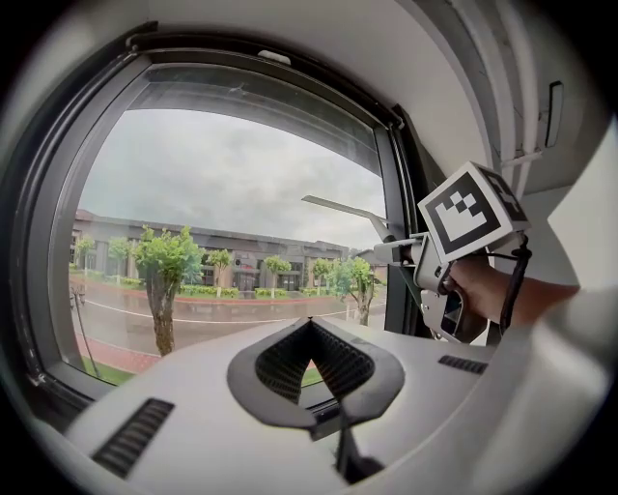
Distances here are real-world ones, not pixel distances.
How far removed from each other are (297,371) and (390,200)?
1.485 ft

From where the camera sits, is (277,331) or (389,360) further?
(277,331)

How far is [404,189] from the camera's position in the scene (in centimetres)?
35.3

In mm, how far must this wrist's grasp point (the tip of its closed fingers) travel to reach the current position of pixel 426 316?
139

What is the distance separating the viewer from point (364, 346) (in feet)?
0.21

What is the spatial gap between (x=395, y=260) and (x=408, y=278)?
37 mm

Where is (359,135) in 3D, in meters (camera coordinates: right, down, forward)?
(0.172, -0.370, 0.404)

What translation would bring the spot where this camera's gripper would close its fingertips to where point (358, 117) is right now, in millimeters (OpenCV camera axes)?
(166, -498, 280)

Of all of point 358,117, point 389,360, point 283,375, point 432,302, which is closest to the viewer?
point 389,360

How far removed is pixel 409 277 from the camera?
0.18 m

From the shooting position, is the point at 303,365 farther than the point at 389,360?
Yes

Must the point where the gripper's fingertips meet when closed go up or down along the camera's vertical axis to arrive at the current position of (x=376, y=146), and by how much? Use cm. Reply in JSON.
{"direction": "up", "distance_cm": 41.1}

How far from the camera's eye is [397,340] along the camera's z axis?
6.3 centimetres

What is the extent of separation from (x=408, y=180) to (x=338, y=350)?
0.45m

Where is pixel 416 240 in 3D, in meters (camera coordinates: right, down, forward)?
(0.123, -0.007, 0.143)

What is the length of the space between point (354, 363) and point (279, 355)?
41 millimetres

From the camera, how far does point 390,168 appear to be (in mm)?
388

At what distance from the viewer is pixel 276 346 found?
0.07m

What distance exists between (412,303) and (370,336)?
1.083 ft

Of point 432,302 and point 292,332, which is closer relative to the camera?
point 292,332

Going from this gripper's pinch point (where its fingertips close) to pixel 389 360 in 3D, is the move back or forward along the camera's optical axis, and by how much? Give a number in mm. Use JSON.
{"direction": "back", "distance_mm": 60}

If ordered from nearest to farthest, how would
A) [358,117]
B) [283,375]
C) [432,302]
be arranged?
[283,375] → [432,302] → [358,117]

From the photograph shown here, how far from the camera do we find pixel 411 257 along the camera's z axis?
0.16 meters

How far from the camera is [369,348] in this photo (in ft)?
0.20

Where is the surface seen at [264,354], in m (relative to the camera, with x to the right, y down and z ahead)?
(-0.021, 0.053, 0.060)

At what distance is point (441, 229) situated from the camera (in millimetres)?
103

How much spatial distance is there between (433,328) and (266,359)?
7.07 inches
